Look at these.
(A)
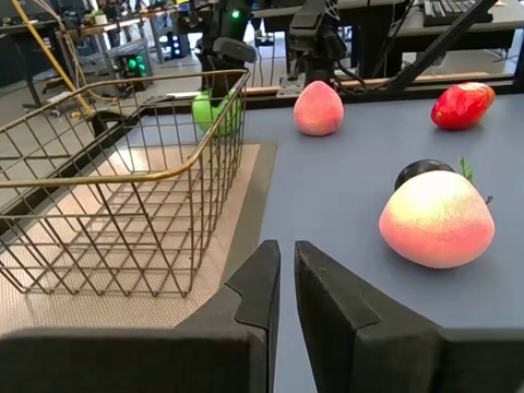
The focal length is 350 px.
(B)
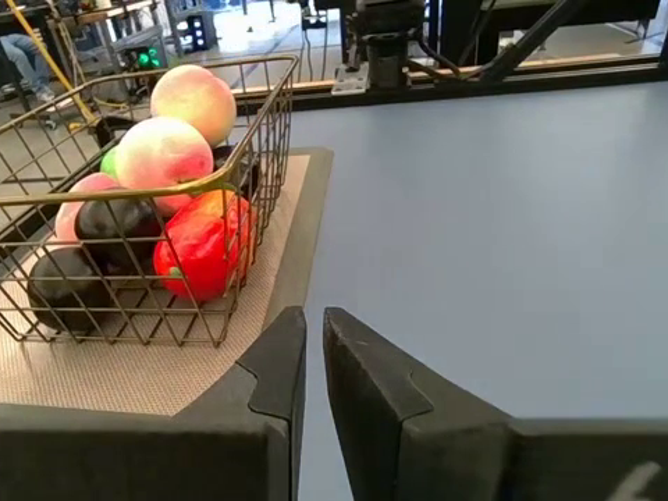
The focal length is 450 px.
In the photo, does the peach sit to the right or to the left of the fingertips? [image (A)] Right.
